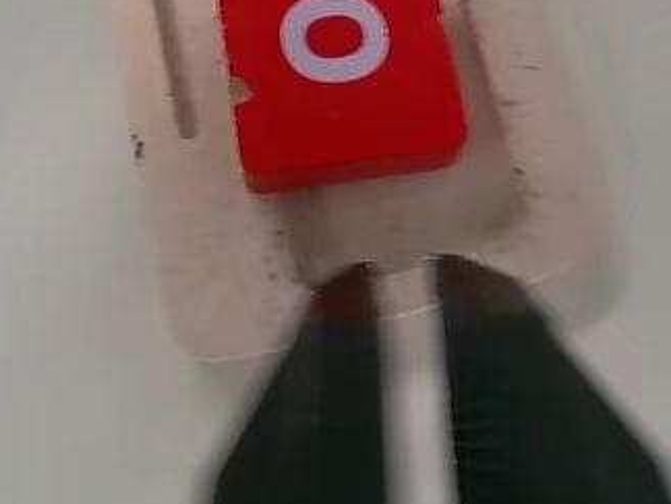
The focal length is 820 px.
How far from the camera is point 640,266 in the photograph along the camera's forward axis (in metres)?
0.117

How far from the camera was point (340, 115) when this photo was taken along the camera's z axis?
0.374ft

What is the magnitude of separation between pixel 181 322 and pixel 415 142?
0.137 feet

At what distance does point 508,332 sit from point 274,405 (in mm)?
23

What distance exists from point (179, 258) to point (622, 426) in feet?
0.226

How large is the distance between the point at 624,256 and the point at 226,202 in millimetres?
58

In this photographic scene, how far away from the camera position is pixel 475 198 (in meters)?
0.118

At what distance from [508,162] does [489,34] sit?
0.021m

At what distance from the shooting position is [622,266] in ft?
0.384

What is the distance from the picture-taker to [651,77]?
12.3 cm

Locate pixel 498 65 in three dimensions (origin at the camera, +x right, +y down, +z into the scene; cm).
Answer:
(2.5, -2.8, 12.2)

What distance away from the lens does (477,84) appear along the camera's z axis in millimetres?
122

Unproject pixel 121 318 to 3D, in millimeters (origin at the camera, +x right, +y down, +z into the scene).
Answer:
(-33, 10, 126)

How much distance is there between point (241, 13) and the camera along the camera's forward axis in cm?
12.0

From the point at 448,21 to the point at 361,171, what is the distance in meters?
0.029

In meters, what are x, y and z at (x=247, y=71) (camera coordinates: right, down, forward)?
(-0.013, -0.026, 0.117)

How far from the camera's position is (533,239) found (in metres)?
0.116

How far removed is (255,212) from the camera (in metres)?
0.119
